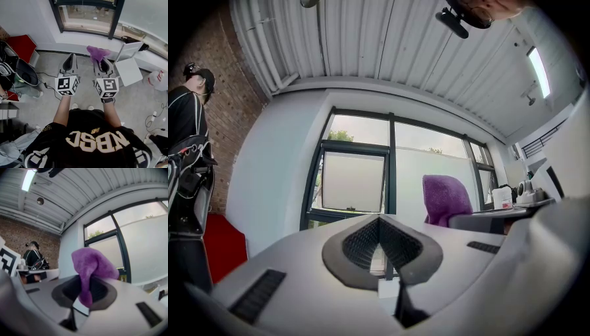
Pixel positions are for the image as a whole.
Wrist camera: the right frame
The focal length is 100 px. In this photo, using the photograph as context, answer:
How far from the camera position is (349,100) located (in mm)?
1239

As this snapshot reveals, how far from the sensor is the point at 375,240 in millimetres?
92

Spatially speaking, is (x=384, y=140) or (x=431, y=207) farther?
(x=384, y=140)

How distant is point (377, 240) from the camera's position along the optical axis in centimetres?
9.5

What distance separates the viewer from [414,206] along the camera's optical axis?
3.462 ft

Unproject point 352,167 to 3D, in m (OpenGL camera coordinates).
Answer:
(-0.332, -0.004, -1.245)

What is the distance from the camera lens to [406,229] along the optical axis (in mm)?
70

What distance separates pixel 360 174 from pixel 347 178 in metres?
0.173

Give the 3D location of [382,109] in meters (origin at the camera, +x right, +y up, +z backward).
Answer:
(0.065, 0.877, -1.387)

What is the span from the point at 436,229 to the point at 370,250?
0.067m

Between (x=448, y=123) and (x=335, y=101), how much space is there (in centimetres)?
192.1

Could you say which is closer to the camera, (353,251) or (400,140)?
(353,251)

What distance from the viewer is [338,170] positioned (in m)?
1.218

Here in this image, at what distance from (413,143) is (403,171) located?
19.10 inches

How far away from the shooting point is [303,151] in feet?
2.653

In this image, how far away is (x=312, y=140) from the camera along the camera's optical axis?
93.6 cm

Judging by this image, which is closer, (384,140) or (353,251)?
(353,251)
